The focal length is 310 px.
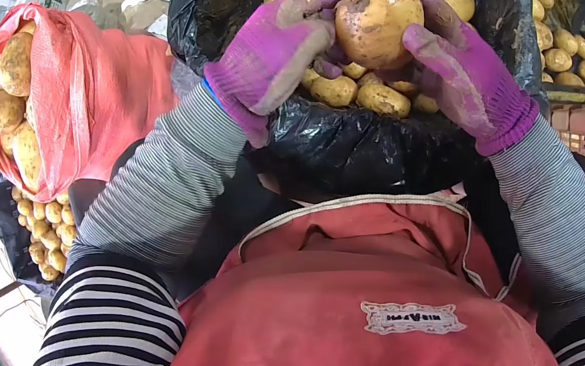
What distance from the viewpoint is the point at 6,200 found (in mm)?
778

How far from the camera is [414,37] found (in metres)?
0.187

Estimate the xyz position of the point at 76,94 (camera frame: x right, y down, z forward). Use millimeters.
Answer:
(-277, -119, 316)

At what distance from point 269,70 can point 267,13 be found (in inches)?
1.97

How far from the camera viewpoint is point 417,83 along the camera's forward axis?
0.264 m

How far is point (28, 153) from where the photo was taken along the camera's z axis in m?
0.322

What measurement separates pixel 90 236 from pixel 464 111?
1.078 ft

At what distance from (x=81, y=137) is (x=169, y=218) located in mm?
229

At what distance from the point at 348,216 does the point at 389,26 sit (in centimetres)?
22.7

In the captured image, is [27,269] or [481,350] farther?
[27,269]

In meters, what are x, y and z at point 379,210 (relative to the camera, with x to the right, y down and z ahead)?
(0.105, 0.032, 0.362)

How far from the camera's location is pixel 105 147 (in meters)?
0.420

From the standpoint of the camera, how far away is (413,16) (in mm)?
186

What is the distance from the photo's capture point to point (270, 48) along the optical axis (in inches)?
7.57

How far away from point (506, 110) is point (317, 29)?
15.4 cm

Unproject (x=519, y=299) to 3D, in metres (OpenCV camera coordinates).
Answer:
(0.258, 0.126, 0.258)

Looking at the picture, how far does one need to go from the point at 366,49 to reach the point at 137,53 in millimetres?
493

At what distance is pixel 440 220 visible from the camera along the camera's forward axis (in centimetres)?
32.0

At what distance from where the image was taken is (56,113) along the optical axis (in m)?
0.300
